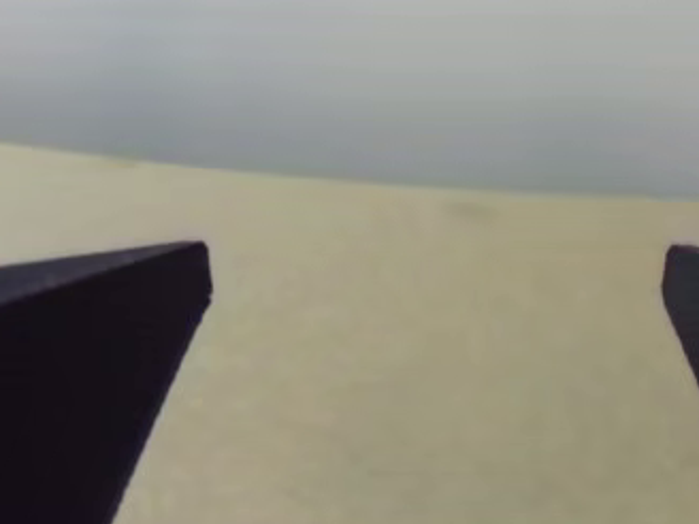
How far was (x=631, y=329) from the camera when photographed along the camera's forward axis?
0.368 meters

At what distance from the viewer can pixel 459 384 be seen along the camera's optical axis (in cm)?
33.9

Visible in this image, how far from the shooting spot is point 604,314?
0.384m

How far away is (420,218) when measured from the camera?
51.4 cm

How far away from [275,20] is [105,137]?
24.8 cm

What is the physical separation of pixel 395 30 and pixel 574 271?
12.55 inches

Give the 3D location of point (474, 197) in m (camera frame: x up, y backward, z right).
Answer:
(0.048, -0.546, 0.094)

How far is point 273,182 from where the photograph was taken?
0.579m

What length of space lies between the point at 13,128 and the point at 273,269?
530mm

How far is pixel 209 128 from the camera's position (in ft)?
2.416

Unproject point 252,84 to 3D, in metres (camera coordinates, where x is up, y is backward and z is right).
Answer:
(0.172, -0.702, -0.097)

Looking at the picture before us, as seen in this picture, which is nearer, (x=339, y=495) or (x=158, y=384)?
(x=158, y=384)

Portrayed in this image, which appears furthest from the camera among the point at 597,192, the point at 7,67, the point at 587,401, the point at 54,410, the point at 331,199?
the point at 7,67

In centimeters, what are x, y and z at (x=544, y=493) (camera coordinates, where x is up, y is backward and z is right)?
(-9.3, -27.0, 7.2)

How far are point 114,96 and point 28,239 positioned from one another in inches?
12.68

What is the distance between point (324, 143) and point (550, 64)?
23.0cm

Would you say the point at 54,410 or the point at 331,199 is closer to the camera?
the point at 54,410

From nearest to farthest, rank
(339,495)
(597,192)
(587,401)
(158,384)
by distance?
(158,384)
(339,495)
(587,401)
(597,192)

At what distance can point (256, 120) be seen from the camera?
0.718 meters

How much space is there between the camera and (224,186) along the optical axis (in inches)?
22.42

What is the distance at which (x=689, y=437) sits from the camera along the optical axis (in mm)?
286

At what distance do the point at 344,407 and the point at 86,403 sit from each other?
0.827ft

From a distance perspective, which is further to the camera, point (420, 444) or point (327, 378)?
point (327, 378)
